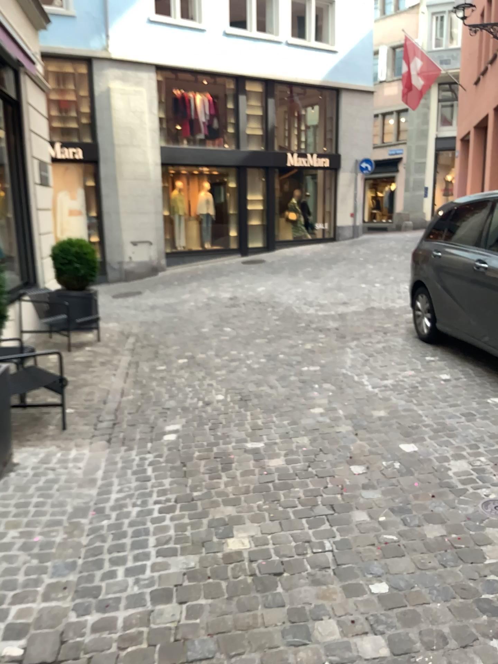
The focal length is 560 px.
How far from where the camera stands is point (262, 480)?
10.2 feet

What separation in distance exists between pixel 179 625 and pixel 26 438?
7.65 feet

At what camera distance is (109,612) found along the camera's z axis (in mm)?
2135

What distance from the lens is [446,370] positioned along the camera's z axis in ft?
15.8

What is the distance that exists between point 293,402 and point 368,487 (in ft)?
4.88

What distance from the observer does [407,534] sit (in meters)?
2.47

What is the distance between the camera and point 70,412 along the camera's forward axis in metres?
4.49

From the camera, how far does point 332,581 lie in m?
2.20

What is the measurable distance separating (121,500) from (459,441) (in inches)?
79.3

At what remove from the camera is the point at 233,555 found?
2.42 metres

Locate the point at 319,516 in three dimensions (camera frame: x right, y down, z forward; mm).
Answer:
(340, 915, 2680)

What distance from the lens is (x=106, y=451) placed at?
3678 mm

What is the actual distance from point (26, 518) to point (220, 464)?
1.10m

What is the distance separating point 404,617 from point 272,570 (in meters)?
0.55

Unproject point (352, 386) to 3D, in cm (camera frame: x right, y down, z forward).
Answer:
(86, 51, 461)

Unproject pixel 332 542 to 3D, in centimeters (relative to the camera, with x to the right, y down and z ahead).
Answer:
(37, 95, 246)

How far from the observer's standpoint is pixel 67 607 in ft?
7.15
